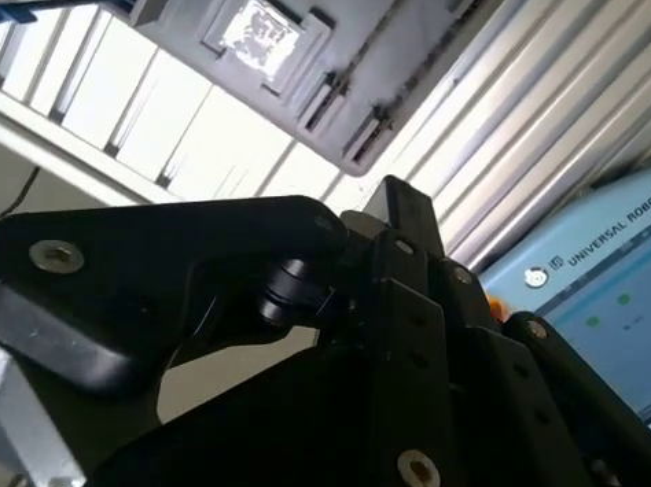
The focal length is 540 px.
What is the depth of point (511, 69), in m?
0.348
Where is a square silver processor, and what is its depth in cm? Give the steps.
Location: (260, 37)
Edges: (233, 16), (289, 57)
Apparent size = sqrt((289 - 233)**2 + (57 - 16)**2) = 69 px
True size ~ 3.9 cm
Distance from the camera = focal length * true size / apparent size = 540 * 3.9 / 69 = 30.5 cm
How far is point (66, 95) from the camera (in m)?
0.356
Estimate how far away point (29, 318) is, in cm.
6.5
